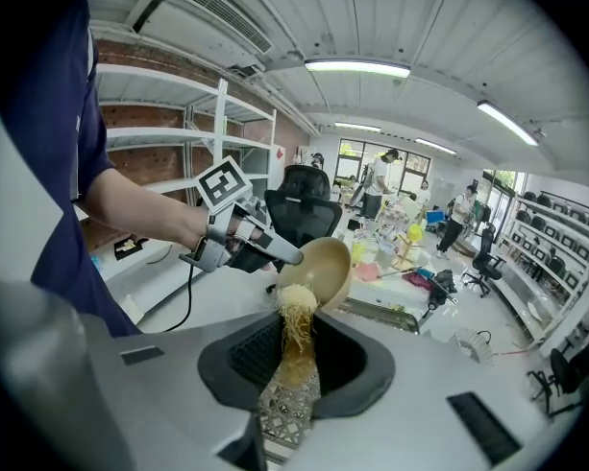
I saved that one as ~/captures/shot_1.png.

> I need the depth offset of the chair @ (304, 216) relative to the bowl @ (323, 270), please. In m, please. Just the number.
0.64
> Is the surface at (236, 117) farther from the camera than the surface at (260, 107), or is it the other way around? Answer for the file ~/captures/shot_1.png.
surface at (260, 107)
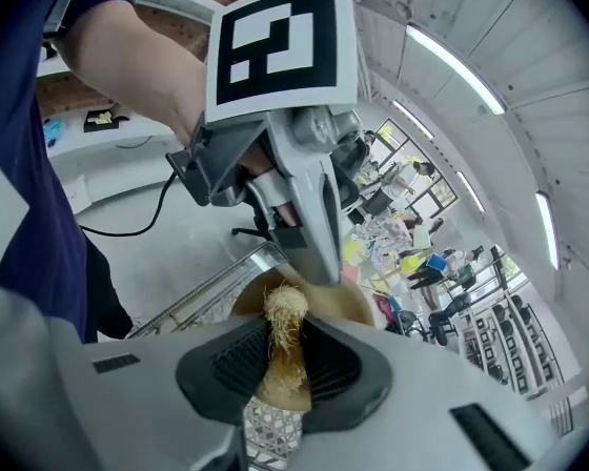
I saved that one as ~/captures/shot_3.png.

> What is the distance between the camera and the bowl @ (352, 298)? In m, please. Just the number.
0.14
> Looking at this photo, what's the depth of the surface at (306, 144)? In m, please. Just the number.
0.09
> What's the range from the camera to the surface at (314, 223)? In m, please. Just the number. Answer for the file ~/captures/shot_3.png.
0.11
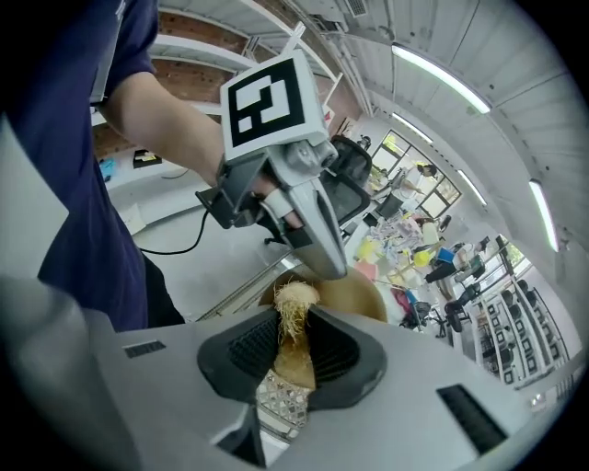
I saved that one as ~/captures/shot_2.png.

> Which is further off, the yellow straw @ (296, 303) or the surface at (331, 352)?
yellow straw @ (296, 303)
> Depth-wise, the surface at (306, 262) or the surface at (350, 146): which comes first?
surface at (306, 262)
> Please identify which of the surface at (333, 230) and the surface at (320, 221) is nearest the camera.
surface at (320, 221)
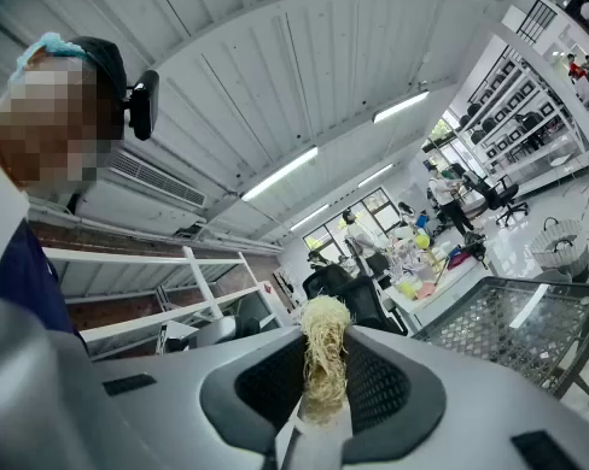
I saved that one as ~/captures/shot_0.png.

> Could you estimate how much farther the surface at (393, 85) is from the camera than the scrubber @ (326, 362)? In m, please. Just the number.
2.03
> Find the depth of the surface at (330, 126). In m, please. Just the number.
2.51
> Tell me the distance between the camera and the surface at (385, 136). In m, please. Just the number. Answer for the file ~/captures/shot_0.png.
3.38
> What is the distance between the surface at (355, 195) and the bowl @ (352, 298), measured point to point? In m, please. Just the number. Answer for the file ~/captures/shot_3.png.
0.66
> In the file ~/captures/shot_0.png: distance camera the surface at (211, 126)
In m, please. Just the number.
1.66
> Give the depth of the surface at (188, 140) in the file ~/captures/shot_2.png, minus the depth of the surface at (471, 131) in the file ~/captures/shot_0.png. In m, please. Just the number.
-2.31
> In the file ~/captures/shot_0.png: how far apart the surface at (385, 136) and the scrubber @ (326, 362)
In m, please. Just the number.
4.42
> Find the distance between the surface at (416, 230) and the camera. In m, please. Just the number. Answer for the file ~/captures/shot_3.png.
0.63
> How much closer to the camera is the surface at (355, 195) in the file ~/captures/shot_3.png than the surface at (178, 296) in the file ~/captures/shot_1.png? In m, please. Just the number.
0.41
